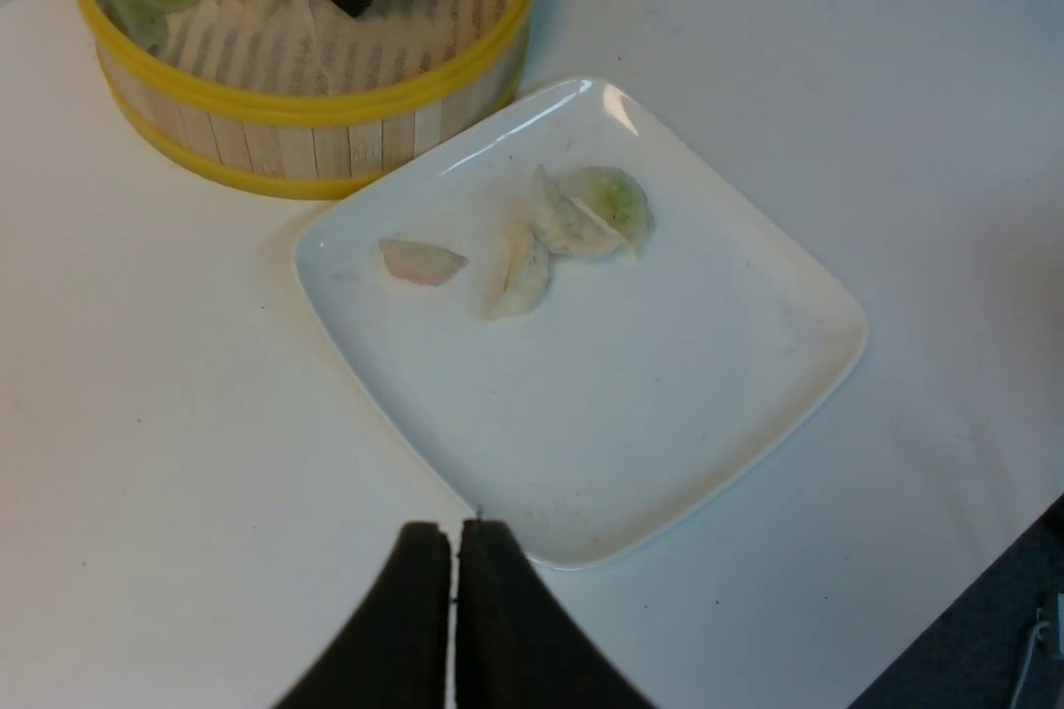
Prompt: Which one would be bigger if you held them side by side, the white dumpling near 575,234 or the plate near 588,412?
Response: the plate

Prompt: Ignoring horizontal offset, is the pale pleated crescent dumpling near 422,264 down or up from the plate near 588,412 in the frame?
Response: up

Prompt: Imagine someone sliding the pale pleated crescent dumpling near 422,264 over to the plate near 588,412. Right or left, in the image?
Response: right

